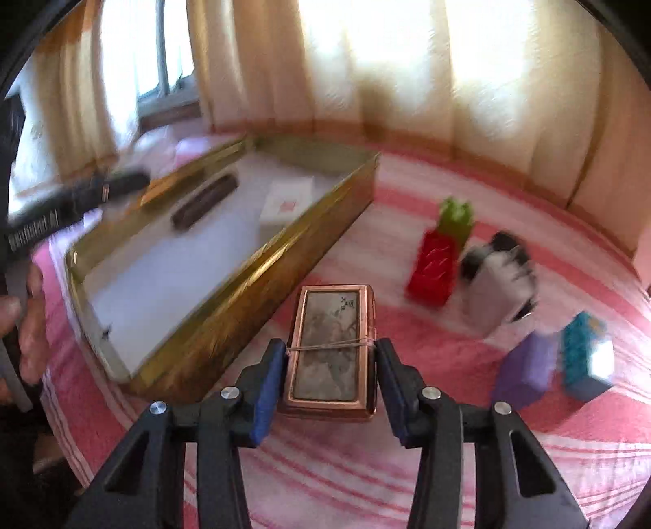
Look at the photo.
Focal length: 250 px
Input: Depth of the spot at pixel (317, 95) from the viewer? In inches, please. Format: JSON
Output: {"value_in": 14.3}
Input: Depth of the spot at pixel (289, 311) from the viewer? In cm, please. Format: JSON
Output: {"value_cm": 16.2}
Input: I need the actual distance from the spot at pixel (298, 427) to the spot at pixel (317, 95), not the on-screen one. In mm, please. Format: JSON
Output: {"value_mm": 483}
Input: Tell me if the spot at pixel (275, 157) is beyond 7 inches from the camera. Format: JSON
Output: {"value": true}
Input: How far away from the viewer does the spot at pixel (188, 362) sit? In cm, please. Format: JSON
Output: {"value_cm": 10.2}
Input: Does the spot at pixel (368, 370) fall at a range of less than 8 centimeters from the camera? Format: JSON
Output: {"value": false}
